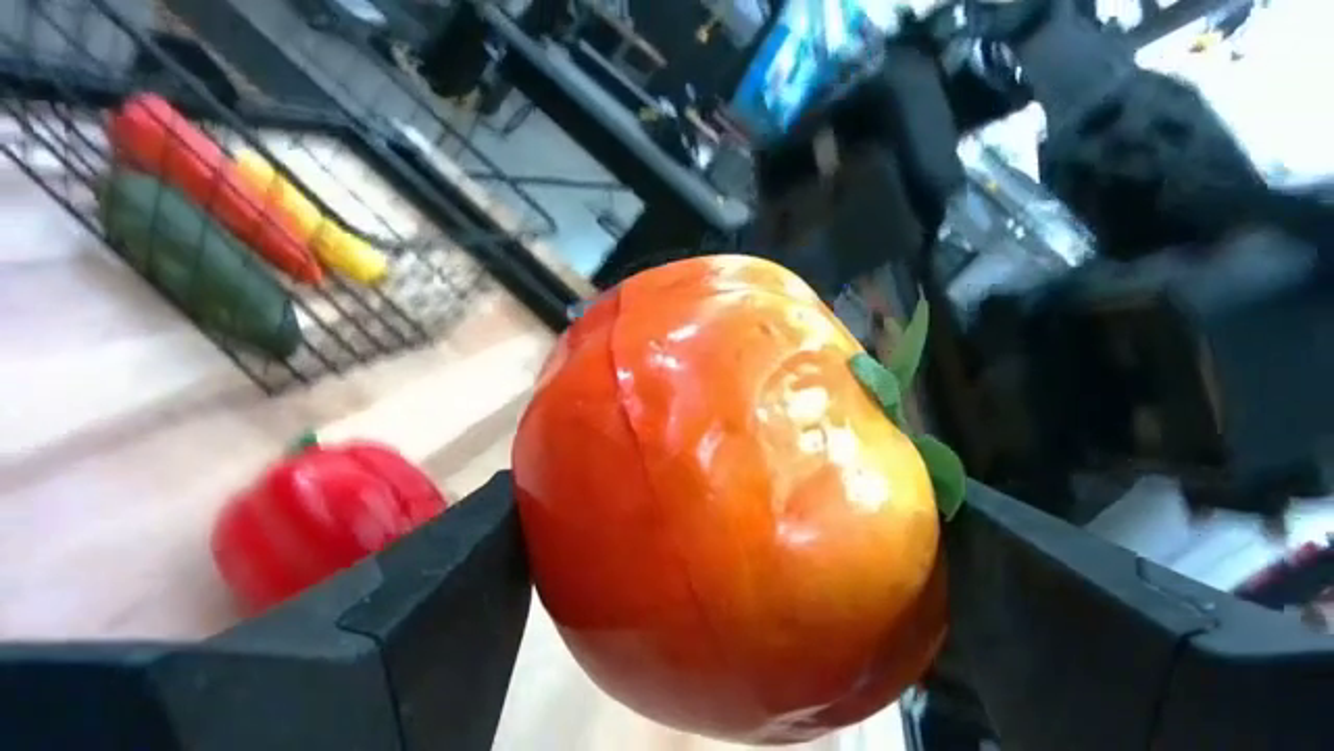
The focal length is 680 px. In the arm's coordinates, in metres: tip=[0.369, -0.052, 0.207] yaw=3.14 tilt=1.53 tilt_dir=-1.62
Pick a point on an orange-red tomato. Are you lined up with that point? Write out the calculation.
Orange-red tomato: at (724, 482)
Where the gripper would land if lowered straight down: (735, 499)
Gap right in the image ≈ -0.015 m
Gap up in the image ≈ -0.025 m, ignoring height (the point only appears above the landing spot because of the viewpoint)
Image right, in the arm's axes = (cos(yaw), sin(yaw)) = (cos(3.14), sin(3.14)) = (-1.000, 0.002)
Image up, in the arm's axes = (-sin(yaw), cos(yaw)) = (-0.002, -1.000)
Move = gap right * image right + gap up * image up = -0.015 * (-1.000, 0.002) + (-0.025) * (-0.002, -1.000) = (0.015, 0.025) m
New position = tip + move = (0.369, -0.052) + (0.015, 0.025) = (0.384, -0.027) m
Length of the move = sqrt(0.015^2 + 0.025^2) = 0.029 m
Lined up (within 0.02 m)? 0.029 >= 0.02, so no
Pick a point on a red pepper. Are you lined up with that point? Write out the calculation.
Red pepper: at (344, 497)
Where the gripper would land if lowered straight down: (735, 499)
Gap right in the image ≈ -0.048 m
Gap up in the image ≈ 0.120 m
Image right, in the arm's axes = (cos(yaw), sin(yaw)) = (cos(3.14), sin(3.14)) = (-1.000, 0.002)
Image up, in the arm's axes = (-sin(yaw), cos(yaw)) = (-0.002, -1.000)
Move = gap right * image right + gap up * image up = -0.048 * (-1.000, 0.002) + 0.120 * (-0.002, -1.000) = (0.048, -0.120) m
New position = tip + move = (0.369, -0.052) + (0.048, -0.120) = (0.417, -0.172) m
Length of the move = sqrt(0.048^2 + (-0.120)^2) = 0.129 m
Lined up (within 0.02 m)? 0.129 >= 0.02, so no
